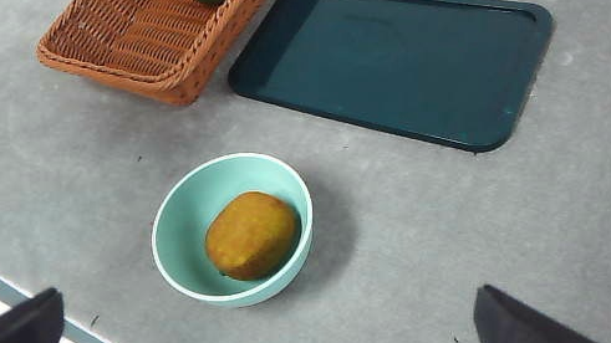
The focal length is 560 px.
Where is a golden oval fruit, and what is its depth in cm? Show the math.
Location: (250, 234)
Edges: (218, 270), (286, 202)
Size in pixels = sqrt((286 - 218)^2 + (270 - 202)^2) = 96 px
Actual size: about 7.0 cm
Distance = focal length * actual size / size in pixels = 560 * 7.0 / 96 = 40.8 cm
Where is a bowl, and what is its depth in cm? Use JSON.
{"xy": [179, 260], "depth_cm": 41.7}
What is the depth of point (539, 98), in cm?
45.3
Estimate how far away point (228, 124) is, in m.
0.529
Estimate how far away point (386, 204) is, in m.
0.438
